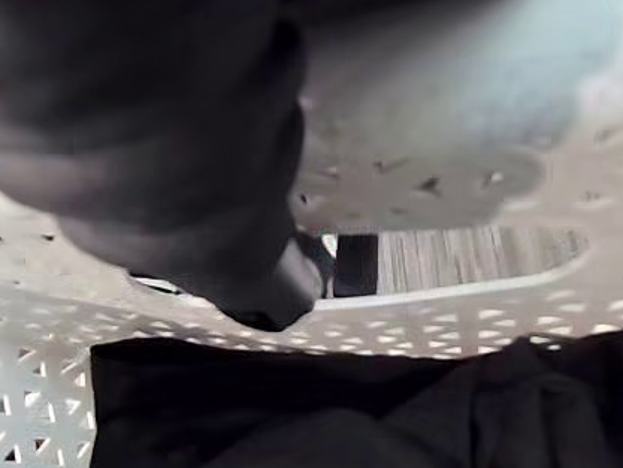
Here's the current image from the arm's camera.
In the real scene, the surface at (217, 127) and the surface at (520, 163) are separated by 5.3 cm, point to point.
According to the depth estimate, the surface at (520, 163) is 7.5 cm from the camera.
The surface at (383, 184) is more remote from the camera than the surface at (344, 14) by 2.4 cm.
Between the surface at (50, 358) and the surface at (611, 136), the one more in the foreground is the surface at (611, 136).
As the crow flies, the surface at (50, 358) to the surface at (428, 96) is 20.7 cm.
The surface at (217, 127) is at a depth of 5.0 cm.
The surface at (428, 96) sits 6.5 cm from the camera.
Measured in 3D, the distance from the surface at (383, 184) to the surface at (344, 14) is 3.3 cm.
